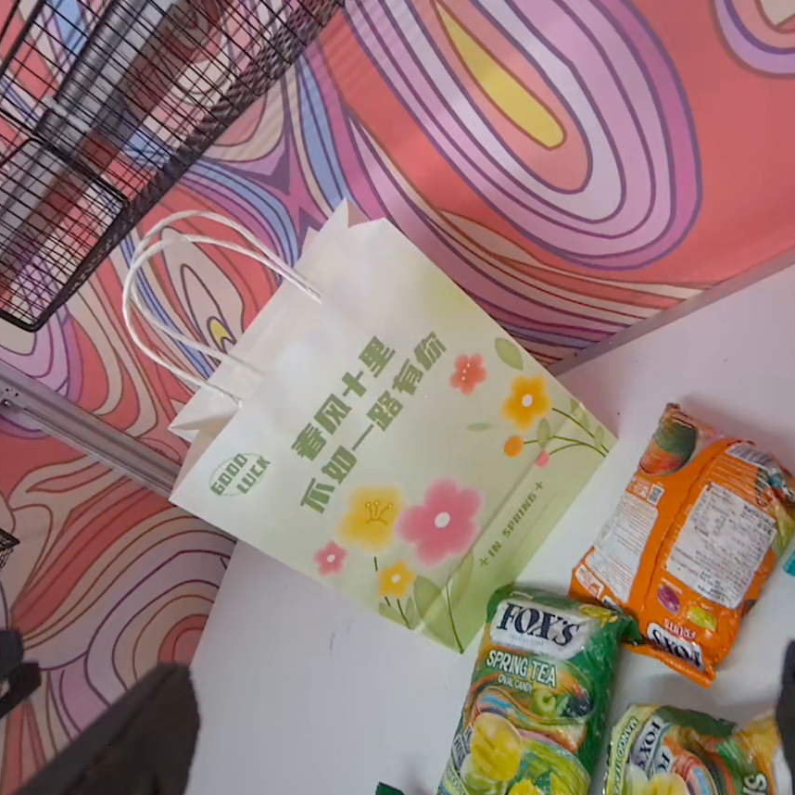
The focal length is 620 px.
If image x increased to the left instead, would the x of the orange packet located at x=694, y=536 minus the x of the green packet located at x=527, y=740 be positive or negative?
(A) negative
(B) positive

A

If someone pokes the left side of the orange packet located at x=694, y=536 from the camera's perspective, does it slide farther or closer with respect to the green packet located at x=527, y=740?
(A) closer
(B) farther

B

